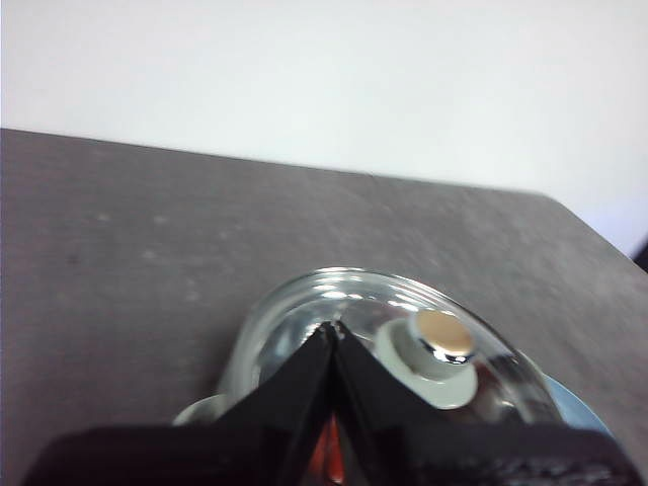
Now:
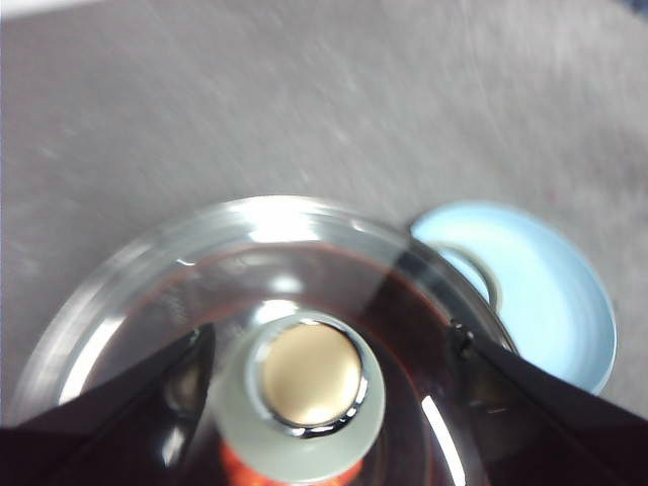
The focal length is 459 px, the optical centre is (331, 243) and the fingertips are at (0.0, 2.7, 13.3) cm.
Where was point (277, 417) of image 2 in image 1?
[428, 345]
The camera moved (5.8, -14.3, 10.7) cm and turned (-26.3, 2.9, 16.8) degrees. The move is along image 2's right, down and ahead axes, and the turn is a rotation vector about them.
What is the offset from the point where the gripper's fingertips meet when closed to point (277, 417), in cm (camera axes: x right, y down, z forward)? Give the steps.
In image 1: (428, 345)
Lens distortion: small
With the camera's turn undone = (428, 345) rotated by (26.3, -2.9, -16.8) degrees = (400, 104)
Disparity in y = 104 - 417 = -313 px
Pixels from centre = 104 - 243 = -139 px
Depth = (focal length × move down - pixels from centre × move ahead) / disparity = (459 × (-14.3) - (-139) × 10.7) / (-313) = (-6563.7 - (-1487.3)) / (-313) = -5076.4 / (-313) = 16.2 cm
Right of the camera = (x - centre x) × depth / focal length = (277 - 331) × 16.2 / 459 = -1.9 cm
Down from the camera = (y - centre y) × depth / focal length = (417 - 243) × 16.2 / 459 = 6.1 cm
Offset = (right, down, depth) - fingertips = (-1.9, 6.1, 16.2) - (0.0, 2.7, 13.3) = (-1.9, 3.4, 2.9) cm
Between the fingers? no
